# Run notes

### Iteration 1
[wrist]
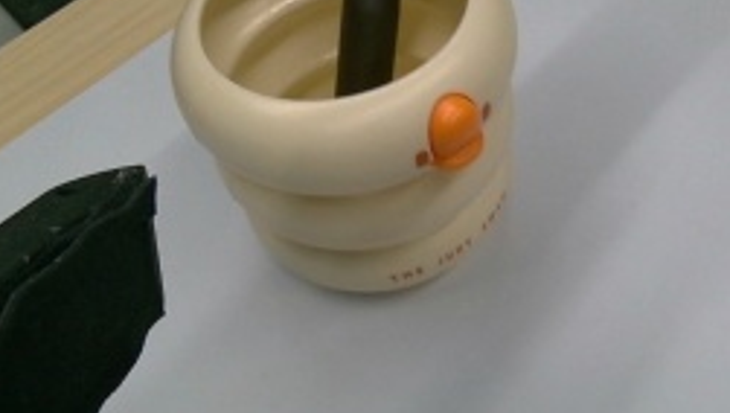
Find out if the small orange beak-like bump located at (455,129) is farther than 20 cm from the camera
No.
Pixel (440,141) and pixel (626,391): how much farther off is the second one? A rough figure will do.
4 cm.

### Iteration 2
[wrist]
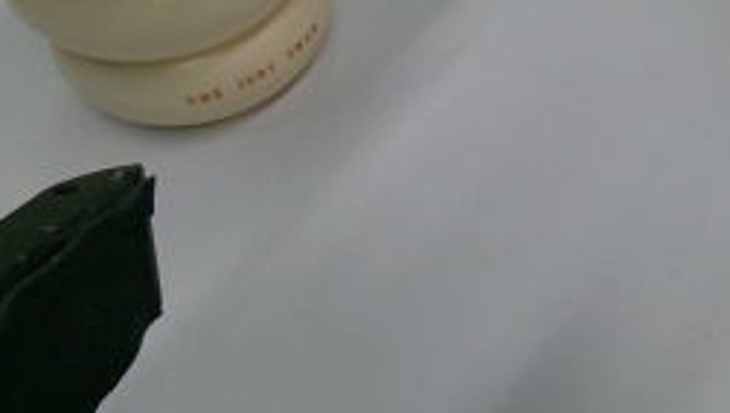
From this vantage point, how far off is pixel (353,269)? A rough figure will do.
19 cm.
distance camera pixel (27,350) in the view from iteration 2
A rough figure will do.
7 cm.
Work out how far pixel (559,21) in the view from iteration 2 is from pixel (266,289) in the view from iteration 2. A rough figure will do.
15 cm.
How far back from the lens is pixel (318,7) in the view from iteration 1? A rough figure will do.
22 cm.
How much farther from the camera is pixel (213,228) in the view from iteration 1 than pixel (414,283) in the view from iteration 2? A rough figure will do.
8 cm.
